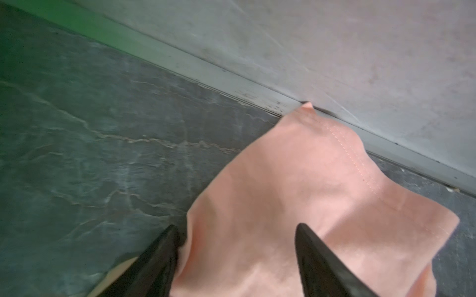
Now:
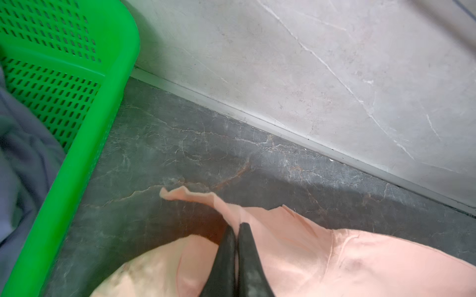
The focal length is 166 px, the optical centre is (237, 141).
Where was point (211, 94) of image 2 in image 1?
[207, 52]
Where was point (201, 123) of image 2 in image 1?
[180, 121]
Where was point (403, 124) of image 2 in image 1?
out of view
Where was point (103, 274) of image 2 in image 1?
out of view
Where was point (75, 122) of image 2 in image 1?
out of view
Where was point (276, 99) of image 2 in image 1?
[372, 58]
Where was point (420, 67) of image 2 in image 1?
out of view
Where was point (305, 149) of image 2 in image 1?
[401, 170]
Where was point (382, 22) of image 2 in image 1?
out of view
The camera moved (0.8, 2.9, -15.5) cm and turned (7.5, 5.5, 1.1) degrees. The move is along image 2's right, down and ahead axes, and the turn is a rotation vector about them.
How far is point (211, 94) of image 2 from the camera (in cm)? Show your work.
Same point in image 1: (207, 52)
Lens distortion: small, but non-square pixels can throw off triangulation
Depth by eye: about 28.8 cm
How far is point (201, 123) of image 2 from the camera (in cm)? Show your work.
Same point in image 1: (180, 121)
Lens distortion: small
Without the rotation = (180, 121) rotated by (-7.5, -5.5, -1.1) degrees = (162, 144)
Parallax in x = 162 - 201 = -39 px
Pixels from centre = 162 - 237 = -75 px
Depth = (focal length * move right - pixels from centre * move ahead) / parallax = (166 * 0.8 - (-75) * (-15.5)) / (-39) = (132.8 - 1162.5) / (-39) = -1029.7 / (-39) = 26.4 cm
